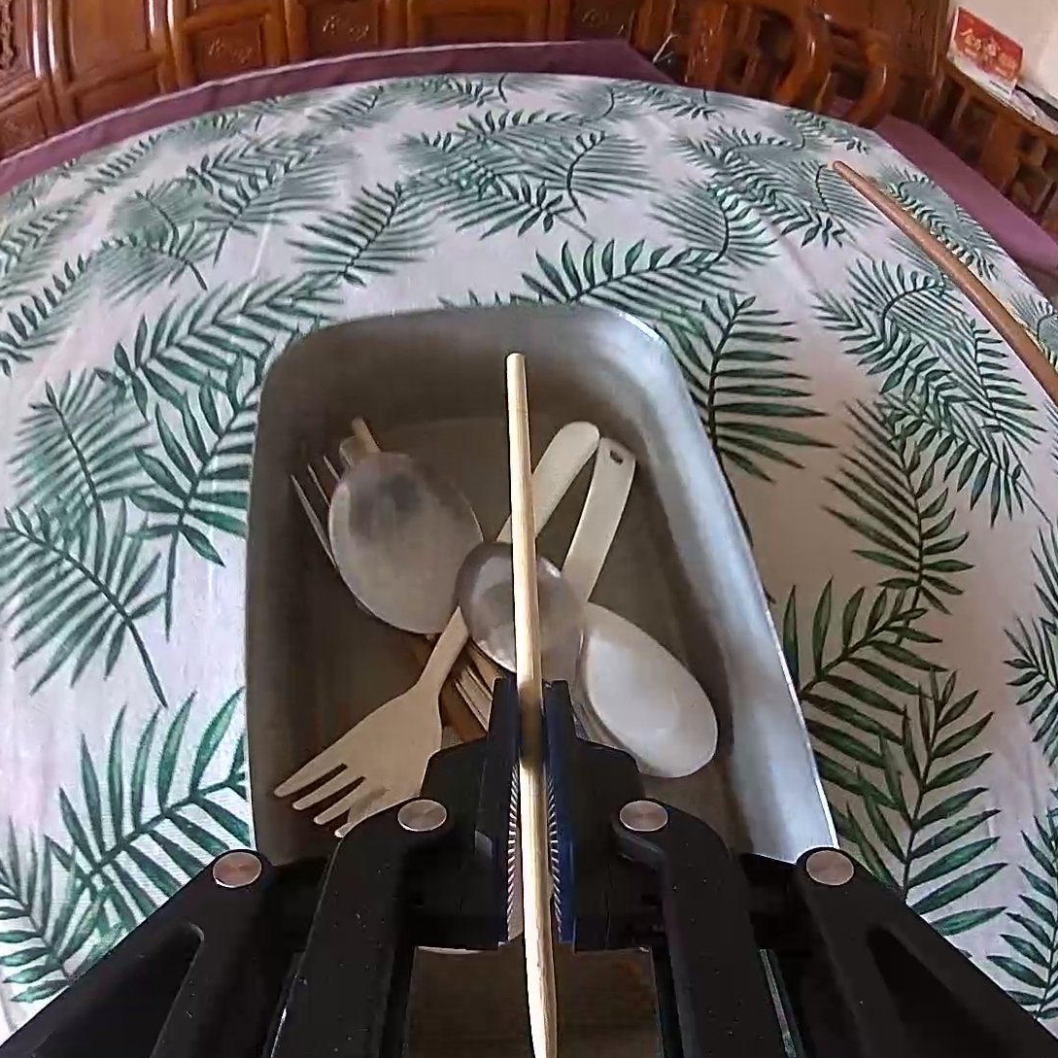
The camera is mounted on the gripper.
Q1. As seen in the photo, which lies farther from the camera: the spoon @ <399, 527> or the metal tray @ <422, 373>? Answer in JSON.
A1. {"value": "metal tray"}

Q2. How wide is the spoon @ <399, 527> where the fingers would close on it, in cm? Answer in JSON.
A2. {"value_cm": 3.8}

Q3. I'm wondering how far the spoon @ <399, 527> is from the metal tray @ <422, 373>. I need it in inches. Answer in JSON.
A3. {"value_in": 2.6}

